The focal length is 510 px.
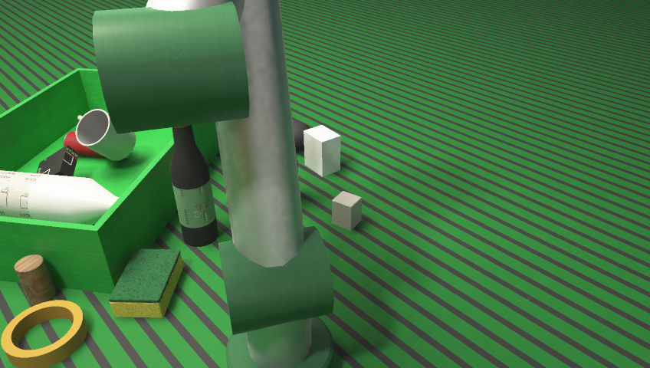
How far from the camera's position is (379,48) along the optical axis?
1.751 m

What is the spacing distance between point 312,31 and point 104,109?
0.908 meters

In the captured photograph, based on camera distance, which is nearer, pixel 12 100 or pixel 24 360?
pixel 24 360

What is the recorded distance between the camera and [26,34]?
1941 millimetres

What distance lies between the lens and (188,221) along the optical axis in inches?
32.83

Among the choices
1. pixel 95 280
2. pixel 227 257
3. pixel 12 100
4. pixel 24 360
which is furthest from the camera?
pixel 12 100

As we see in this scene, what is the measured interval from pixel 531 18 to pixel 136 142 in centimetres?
165.1

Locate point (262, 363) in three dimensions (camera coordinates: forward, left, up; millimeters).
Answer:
(610, 75, -214)

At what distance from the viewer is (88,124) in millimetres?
1026

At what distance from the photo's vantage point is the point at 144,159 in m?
1.111

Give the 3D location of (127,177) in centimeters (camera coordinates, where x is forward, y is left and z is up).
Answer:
(104.7, 40.4, 1.3)

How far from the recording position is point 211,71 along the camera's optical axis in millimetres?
409

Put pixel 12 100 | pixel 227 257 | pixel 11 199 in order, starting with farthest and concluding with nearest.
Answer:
pixel 12 100, pixel 11 199, pixel 227 257

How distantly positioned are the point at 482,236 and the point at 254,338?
461 mm

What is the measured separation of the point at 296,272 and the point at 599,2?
2.316m

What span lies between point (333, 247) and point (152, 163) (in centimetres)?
33.4

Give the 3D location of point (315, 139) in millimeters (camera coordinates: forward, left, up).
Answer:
(1019, 19, 88)

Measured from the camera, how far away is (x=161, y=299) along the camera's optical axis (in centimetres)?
71.9

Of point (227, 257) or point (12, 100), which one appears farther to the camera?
point (12, 100)

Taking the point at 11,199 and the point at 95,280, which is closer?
the point at 95,280

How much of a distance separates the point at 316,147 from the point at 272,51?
1.767ft

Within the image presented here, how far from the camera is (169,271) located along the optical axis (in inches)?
29.76

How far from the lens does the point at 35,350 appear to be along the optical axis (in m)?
0.651
